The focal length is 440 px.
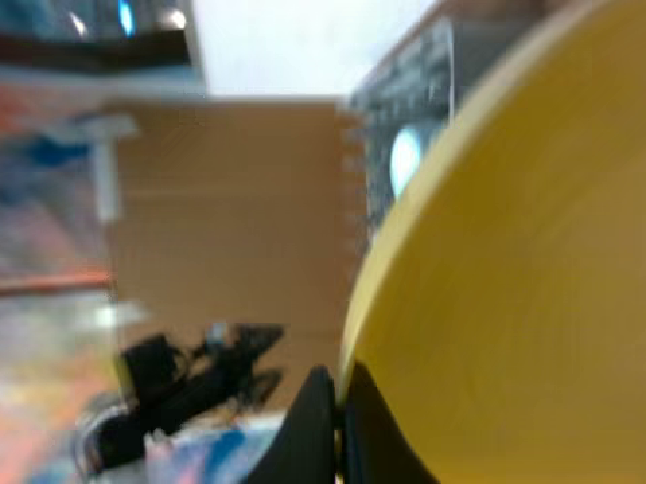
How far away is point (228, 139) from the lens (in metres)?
1.096

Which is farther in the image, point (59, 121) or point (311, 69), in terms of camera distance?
point (59, 121)

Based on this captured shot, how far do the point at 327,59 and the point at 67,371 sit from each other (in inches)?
36.60

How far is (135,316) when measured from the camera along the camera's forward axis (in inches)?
42.15

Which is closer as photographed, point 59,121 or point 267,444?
point 59,121

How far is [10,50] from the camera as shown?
2.913ft

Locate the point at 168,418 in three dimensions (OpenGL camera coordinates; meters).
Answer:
(-0.201, -0.231, -0.571)

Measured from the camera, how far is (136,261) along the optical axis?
1.067 meters

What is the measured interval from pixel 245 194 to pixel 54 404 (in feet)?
2.227

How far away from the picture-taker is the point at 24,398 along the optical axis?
1.032m

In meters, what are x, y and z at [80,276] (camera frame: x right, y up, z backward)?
(-0.579, -0.082, -1.045)

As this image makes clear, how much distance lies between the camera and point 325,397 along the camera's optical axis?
7.7 centimetres

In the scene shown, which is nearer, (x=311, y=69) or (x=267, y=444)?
(x=311, y=69)

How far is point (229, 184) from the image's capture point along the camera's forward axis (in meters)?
1.103

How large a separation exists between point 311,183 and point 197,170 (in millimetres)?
288

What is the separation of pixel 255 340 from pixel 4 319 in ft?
2.453

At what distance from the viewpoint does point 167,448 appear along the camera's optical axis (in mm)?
1105

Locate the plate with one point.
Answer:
(549, 269)
